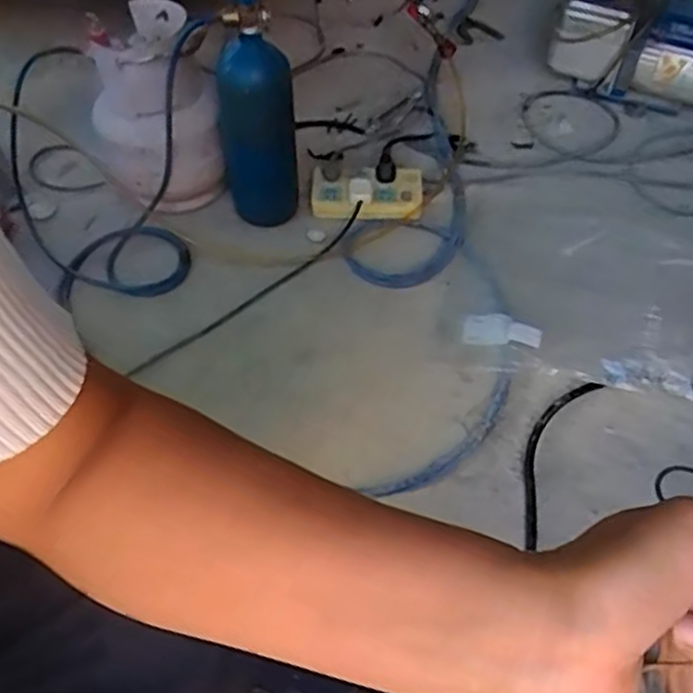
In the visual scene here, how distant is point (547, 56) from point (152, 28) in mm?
769

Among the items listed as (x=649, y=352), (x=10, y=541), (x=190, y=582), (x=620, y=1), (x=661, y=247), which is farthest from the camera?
(x=620, y=1)

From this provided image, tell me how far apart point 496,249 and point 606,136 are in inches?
14.56

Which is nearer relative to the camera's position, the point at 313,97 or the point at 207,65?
the point at 207,65

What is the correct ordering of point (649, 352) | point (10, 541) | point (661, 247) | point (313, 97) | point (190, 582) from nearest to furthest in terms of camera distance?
point (190, 582) < point (10, 541) < point (649, 352) < point (661, 247) < point (313, 97)

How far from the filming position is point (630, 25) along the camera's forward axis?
4.152 feet

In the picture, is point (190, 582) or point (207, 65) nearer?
point (190, 582)

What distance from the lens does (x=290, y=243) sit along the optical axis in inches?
46.64

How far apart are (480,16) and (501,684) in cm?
164.5

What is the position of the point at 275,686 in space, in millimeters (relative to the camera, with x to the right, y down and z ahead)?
(-53, 253, 541)

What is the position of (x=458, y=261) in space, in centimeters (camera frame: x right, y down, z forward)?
(17.7, -13.4, 114.7)

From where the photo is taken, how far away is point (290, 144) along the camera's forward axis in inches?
44.47

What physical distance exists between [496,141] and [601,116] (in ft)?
0.741

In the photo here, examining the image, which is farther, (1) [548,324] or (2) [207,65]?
(2) [207,65]

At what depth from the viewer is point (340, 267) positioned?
1134 millimetres

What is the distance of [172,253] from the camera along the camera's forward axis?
114.0cm

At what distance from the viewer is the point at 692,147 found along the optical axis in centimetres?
133.3

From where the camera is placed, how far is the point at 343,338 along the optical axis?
3.519ft

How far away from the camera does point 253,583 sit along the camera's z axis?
10.82 inches

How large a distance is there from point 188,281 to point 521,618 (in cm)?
95.4

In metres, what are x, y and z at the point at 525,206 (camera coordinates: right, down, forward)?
(0.311, -0.244, 1.261)

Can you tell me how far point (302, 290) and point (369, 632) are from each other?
873 millimetres

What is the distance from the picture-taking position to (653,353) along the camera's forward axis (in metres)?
0.986
